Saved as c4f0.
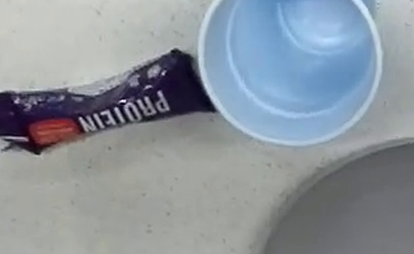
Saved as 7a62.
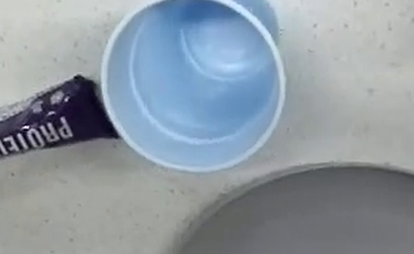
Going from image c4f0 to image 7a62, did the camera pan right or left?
right
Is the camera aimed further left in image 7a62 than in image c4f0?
no
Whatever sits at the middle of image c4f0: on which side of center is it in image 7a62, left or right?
left
